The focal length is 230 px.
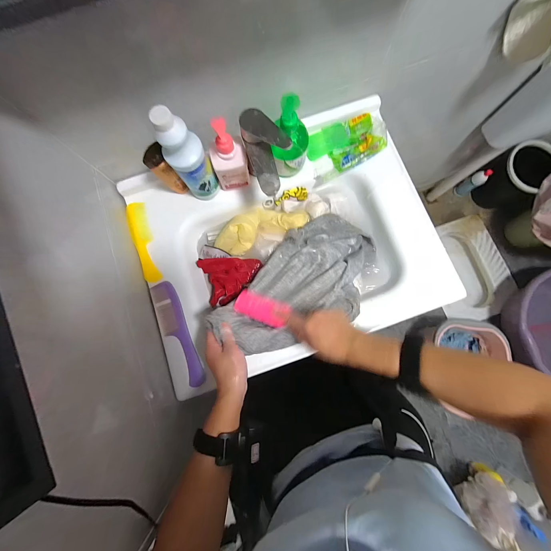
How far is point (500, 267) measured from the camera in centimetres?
127.1

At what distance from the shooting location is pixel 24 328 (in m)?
0.24

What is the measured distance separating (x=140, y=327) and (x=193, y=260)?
6.78 inches

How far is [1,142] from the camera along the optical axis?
28.1 cm

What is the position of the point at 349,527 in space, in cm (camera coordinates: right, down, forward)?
(5.7, 19.3, 17.7)

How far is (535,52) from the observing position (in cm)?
55.2

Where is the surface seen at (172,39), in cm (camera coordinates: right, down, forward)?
(-17.7, -40.4, 39.7)

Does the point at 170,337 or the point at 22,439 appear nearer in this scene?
the point at 22,439

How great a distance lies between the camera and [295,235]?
0.51 metres

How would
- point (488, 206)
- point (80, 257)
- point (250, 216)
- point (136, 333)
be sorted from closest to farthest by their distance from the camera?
1. point (80, 257)
2. point (136, 333)
3. point (250, 216)
4. point (488, 206)

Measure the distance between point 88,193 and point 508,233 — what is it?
5.765 feet

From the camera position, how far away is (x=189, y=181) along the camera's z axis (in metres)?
0.44

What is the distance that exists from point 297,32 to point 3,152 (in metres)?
0.54

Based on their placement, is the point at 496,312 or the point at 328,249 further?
the point at 496,312

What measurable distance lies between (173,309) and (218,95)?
1.486 feet

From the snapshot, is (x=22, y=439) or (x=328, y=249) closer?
(x=22, y=439)

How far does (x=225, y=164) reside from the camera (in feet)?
1.40

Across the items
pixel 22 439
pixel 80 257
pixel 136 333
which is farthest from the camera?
pixel 136 333

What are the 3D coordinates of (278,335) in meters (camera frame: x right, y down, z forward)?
(0.005, 0.108, 0.415)

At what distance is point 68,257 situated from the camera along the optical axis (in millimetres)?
321

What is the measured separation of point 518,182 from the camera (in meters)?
1.09

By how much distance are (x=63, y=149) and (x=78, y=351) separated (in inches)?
12.78

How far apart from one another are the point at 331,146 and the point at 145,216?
435mm
